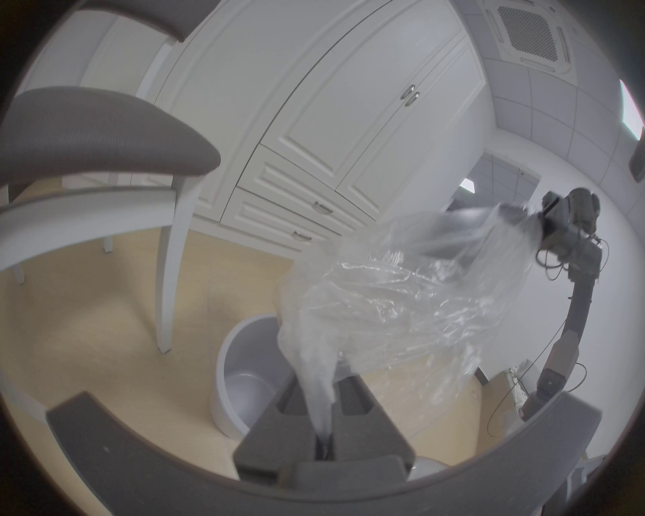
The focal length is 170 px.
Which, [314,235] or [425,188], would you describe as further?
[425,188]

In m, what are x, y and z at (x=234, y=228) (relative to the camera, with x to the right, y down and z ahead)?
(-0.388, -0.139, 0.720)

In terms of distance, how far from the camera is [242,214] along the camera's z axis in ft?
2.281

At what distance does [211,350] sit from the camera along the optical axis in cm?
36.9

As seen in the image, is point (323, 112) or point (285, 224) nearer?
point (323, 112)

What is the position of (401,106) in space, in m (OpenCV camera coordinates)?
(0.368, -0.708, 0.596)

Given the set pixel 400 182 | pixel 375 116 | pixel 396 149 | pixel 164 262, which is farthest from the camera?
pixel 400 182

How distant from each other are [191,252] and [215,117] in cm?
48.5

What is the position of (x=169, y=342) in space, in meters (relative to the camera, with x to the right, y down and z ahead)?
(-0.331, 0.180, 0.279)

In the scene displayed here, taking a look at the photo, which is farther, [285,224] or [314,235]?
[314,235]

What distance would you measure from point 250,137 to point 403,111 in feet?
2.288

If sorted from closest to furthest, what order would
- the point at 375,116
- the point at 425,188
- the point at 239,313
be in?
the point at 239,313 → the point at 375,116 → the point at 425,188

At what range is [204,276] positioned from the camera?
530 mm

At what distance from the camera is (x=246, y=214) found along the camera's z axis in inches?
27.66

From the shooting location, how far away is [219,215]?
0.652m

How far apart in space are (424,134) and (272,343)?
1156 millimetres

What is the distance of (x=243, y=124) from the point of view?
0.469 m

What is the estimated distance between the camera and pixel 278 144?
22.18 inches

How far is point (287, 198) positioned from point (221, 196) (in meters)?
0.276

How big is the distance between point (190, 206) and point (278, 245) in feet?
2.390

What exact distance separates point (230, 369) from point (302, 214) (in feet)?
2.216

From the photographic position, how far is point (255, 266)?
0.748m

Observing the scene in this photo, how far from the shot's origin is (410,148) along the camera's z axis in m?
0.771
